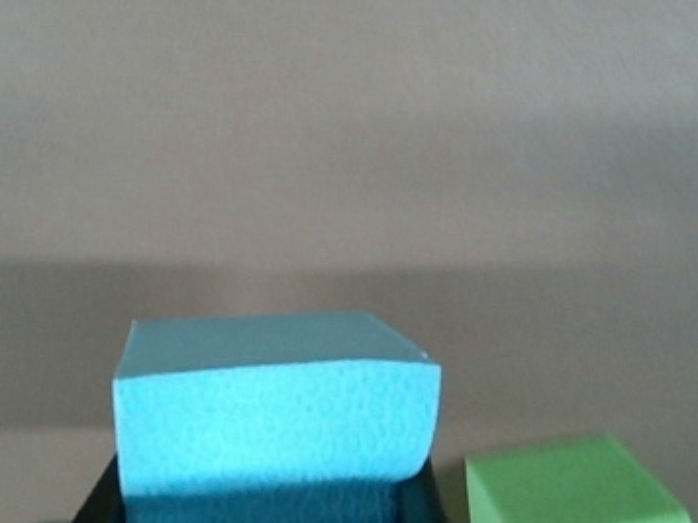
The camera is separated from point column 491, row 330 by 29.3 cm.
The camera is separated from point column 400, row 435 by 13.8 cm.
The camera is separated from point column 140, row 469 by 12.9 cm.
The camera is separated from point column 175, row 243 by 26.8 cm.
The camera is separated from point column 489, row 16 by 26.9 cm.
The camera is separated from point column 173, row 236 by 26.8 cm.
